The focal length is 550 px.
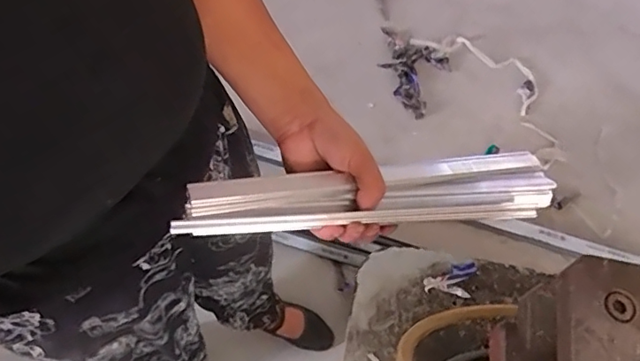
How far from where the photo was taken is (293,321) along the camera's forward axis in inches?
53.49

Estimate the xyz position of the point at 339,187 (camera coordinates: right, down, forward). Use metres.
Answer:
(0.017, 0.006, 0.491)

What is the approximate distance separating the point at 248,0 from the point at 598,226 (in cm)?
144.1

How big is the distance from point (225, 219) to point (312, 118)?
0.388 feet

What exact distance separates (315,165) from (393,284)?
0.174 meters

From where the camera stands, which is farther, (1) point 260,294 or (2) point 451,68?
(2) point 451,68

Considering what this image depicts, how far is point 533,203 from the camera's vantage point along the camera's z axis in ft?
1.761

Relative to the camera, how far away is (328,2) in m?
2.028

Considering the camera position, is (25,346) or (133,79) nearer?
(133,79)

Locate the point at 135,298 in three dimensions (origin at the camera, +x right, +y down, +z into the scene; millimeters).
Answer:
(-189, 121, 560)

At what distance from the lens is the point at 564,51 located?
1.981 metres

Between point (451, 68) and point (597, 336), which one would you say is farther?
point (451, 68)

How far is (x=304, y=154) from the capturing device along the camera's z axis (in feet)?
1.586

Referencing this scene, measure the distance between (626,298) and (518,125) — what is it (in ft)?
4.998

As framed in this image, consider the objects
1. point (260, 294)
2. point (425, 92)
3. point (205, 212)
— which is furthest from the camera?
point (425, 92)

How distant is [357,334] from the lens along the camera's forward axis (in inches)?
21.68

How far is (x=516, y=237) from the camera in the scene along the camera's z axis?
153.9 cm

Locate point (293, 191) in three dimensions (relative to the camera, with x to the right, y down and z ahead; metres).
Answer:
(-0.024, 0.010, 0.480)

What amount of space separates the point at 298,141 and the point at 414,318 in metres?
0.227

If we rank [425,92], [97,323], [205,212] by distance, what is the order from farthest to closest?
1. [425,92]
2. [97,323]
3. [205,212]

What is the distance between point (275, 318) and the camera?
51.78 inches

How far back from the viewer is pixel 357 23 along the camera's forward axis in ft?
6.411

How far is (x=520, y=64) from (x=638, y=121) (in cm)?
42.5
